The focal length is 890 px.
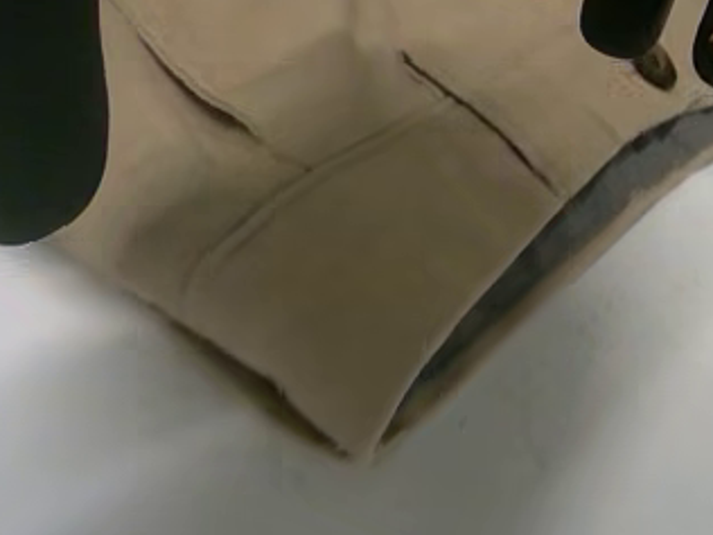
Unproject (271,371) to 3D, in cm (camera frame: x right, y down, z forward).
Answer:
(-1.6, 2.0, 17.6)

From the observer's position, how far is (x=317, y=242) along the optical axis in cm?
20.3

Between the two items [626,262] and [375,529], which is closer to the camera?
[375,529]

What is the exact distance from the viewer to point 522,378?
197 millimetres

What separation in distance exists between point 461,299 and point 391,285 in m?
0.02

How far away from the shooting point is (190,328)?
179mm

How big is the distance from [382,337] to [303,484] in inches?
1.39

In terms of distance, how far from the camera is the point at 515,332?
8.05 inches

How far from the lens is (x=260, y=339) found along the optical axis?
181 millimetres

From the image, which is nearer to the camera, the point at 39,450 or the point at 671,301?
the point at 39,450

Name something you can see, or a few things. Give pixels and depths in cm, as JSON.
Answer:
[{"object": "waistband", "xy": [700, 138], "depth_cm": 27.7}]

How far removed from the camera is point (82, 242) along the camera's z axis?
18.6cm

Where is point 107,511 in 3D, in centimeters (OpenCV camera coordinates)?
(-4.1, 4.0, 15.7)

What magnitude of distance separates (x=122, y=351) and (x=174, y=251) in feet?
0.09

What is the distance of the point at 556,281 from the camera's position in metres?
0.22

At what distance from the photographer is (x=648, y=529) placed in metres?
0.18

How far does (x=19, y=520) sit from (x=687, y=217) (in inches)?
7.35

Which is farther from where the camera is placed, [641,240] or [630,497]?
[641,240]
